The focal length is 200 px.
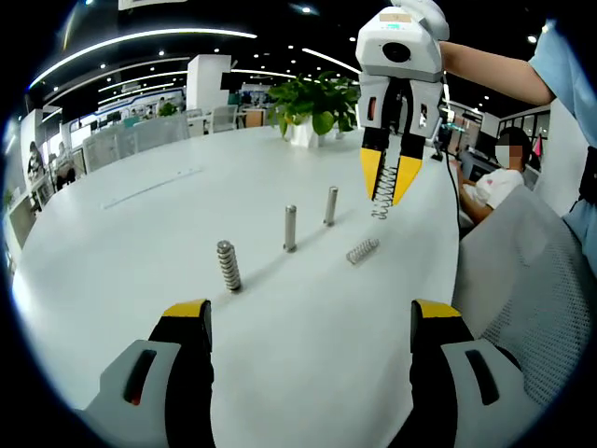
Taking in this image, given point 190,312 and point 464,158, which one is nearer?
point 190,312

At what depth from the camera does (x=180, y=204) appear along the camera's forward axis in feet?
0.997

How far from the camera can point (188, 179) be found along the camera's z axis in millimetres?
401

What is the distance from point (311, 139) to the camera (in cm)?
68.5

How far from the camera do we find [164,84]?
12.011ft

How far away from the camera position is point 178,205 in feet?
0.988

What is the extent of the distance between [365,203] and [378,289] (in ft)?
0.644

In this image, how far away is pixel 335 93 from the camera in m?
0.552

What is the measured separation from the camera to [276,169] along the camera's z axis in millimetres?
475

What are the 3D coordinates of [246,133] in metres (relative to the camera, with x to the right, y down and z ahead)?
(-0.320, -0.457, 0.959)

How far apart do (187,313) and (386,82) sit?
0.236 metres

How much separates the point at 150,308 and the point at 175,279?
0.153ft

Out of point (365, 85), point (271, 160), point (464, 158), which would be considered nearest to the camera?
point (365, 85)

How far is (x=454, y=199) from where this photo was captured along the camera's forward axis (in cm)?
43.9

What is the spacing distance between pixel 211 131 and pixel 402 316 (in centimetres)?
322.2

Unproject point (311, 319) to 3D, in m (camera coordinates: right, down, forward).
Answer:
(0.004, 0.090, 0.159)

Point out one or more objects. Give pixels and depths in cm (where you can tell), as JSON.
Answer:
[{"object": "person", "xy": [503, 176]}, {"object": "sprung pin", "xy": [228, 267], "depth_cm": 15.6}]

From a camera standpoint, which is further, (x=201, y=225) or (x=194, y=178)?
(x=194, y=178)
